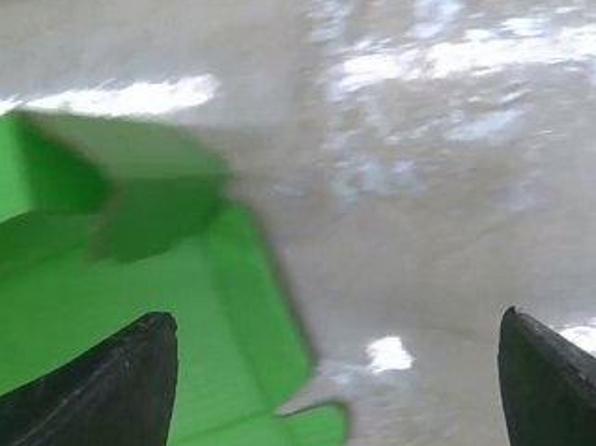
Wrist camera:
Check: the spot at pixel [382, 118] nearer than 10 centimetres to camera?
No
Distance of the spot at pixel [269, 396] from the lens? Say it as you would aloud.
Twenty-five centimetres
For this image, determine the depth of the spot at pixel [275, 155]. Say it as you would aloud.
Twenty-four centimetres
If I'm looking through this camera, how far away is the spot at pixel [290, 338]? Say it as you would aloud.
Twenty-four centimetres
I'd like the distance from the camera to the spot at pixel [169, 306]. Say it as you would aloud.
Twenty-five centimetres
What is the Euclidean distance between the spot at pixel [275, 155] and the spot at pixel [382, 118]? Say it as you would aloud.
Four centimetres
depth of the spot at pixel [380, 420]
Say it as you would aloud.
Twenty-four centimetres
